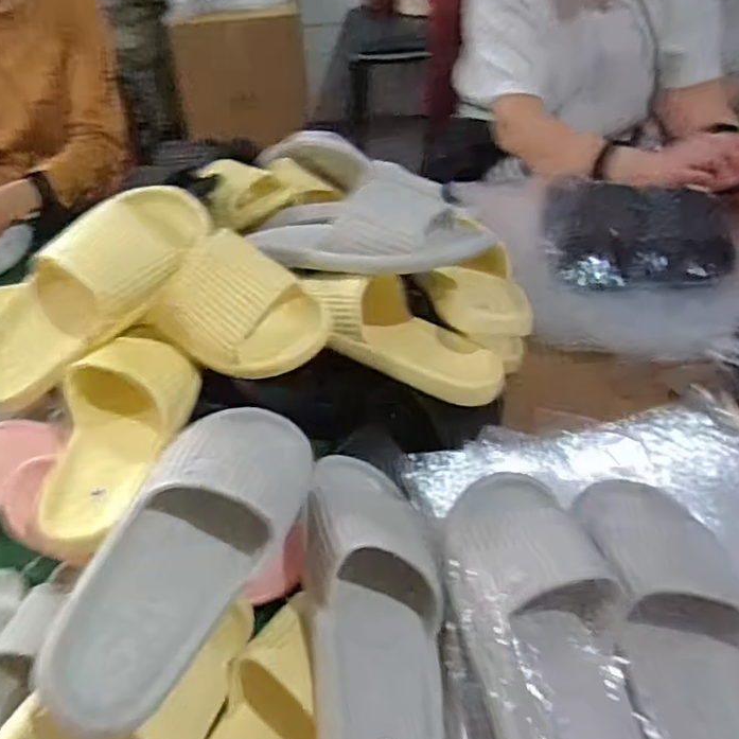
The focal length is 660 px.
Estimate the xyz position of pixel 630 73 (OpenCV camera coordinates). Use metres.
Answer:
(0.406, -0.473, 1.134)

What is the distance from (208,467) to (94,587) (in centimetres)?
11.0

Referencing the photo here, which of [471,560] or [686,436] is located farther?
[686,436]

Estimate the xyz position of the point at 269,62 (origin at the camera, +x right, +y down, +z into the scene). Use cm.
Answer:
(-32.0, -93.7, 201.3)

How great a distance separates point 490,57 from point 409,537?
867 mm

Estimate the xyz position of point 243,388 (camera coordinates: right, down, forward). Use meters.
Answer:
(-0.121, 0.018, 0.600)

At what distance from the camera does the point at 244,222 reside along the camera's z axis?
2.562ft

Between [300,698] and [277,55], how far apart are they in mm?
1960

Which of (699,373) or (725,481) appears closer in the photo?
(725,481)

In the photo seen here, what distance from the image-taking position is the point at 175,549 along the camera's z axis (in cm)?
44.8

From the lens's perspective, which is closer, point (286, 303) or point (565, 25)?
point (286, 303)

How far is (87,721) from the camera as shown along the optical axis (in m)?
0.37

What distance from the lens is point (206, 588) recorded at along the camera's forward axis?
1.465 feet

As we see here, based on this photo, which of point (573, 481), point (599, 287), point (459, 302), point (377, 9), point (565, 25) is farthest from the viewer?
point (377, 9)

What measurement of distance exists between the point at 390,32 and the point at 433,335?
1.83 meters

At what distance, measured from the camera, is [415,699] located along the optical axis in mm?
468

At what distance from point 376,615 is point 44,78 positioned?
3.336ft

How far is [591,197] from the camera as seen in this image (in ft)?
2.86

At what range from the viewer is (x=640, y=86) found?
112.6 centimetres

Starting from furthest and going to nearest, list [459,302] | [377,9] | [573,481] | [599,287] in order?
[377,9]
[599,287]
[459,302]
[573,481]

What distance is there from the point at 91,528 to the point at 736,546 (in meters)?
0.48

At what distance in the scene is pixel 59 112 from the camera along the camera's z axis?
3.482 feet

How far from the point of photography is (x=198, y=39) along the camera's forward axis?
195.8cm
